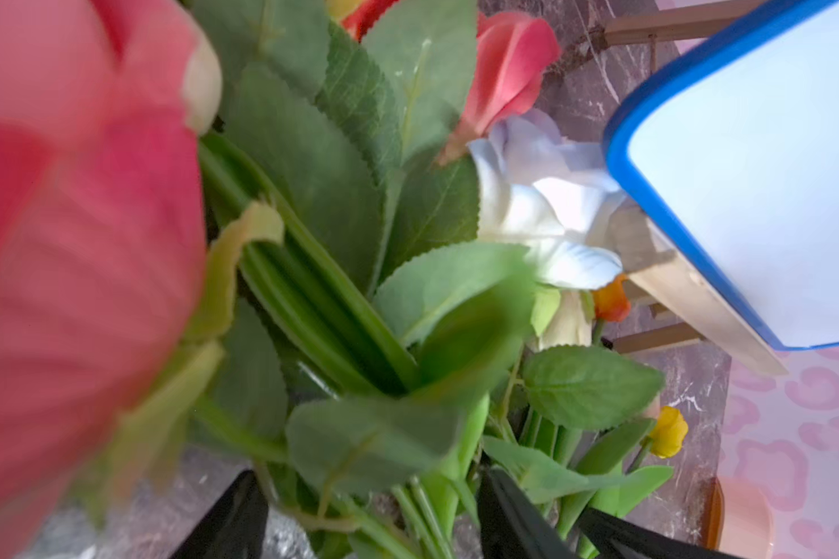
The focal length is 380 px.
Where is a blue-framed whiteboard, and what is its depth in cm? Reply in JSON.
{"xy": [768, 143], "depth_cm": 9.3}
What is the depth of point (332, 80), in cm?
9.4
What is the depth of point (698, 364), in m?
0.454
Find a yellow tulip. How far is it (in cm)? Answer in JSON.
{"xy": [670, 428], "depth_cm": 32.0}
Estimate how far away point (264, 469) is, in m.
0.090
